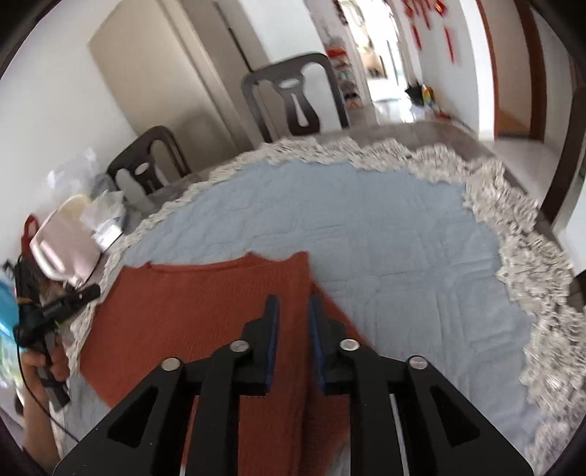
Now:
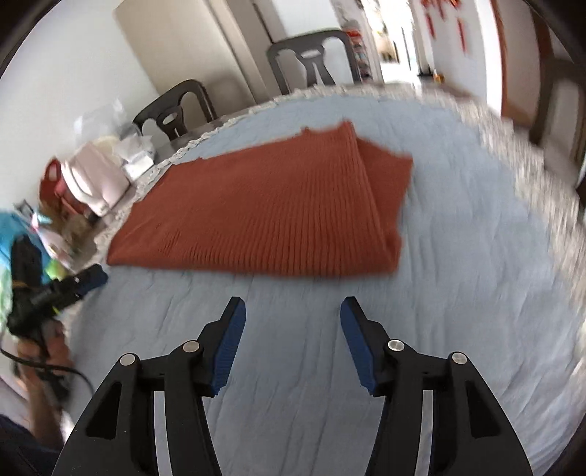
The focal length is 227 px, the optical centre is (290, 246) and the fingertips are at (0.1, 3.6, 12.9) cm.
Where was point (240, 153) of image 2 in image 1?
[182, 271]
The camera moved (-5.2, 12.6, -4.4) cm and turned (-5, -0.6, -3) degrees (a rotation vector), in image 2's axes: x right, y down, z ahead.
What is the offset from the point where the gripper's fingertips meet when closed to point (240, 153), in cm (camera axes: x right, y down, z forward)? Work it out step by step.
Same point in image 1: (182, 271)
Lens distortion: too large to triangulate
Depth ~ 27.6 cm
Right of the camera ~ -6.6 cm
Down from the camera ~ -12.3 cm
Offset = (right, down, depth) - fingertips = (-6.6, -12.3, 27.6) - (0.1, 3.6, 12.9) = (-6.7, -15.9, 14.7) cm
Is that point where the fingertips would close? no
